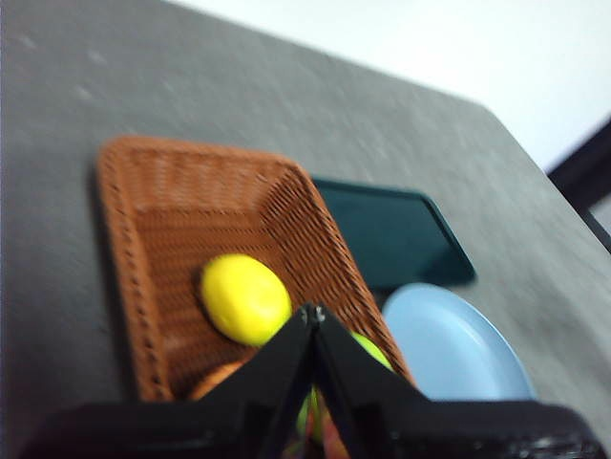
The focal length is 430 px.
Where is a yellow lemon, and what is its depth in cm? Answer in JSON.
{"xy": [245, 299], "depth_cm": 30.6}
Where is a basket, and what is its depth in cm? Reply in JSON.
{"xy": [173, 220], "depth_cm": 38.3}
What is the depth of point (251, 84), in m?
0.612
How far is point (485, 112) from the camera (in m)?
1.093
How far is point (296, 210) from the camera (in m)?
0.418
